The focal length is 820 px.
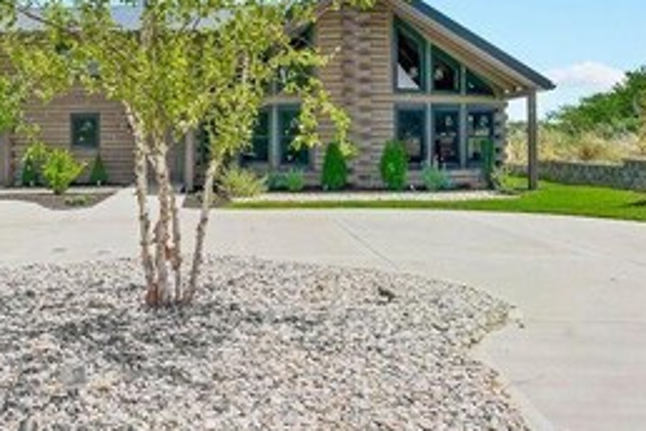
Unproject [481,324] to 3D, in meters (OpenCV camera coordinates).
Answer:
(1.25, 0.86, 7.24)

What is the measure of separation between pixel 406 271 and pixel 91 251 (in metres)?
4.00

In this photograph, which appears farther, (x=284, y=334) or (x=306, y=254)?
(x=306, y=254)

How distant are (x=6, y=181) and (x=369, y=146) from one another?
1020 cm

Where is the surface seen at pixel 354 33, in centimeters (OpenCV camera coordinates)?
(79, -468, 2129)

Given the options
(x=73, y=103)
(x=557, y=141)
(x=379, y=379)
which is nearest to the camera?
(x=379, y=379)

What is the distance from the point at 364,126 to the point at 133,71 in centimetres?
1584

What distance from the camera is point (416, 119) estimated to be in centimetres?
2197

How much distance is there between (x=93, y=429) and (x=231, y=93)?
2898 mm

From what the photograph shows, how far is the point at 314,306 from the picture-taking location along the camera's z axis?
7.28m

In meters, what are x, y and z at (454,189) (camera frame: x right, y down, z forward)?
(3.22, -0.72, 21.84)

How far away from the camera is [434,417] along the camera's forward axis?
487 cm

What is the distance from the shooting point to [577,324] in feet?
24.6

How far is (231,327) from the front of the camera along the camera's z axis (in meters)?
6.37

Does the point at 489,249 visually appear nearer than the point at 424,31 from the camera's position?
Yes

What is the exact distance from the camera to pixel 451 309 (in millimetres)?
7559

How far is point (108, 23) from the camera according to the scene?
6101 millimetres

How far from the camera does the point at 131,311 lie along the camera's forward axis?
6726mm

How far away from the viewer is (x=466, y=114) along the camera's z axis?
72.8 ft

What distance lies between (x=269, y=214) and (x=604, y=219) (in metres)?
5.93

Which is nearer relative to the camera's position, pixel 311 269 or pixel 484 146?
pixel 311 269

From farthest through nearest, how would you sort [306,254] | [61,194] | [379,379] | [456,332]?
[61,194]
[306,254]
[456,332]
[379,379]

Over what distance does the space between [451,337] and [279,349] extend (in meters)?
1.50
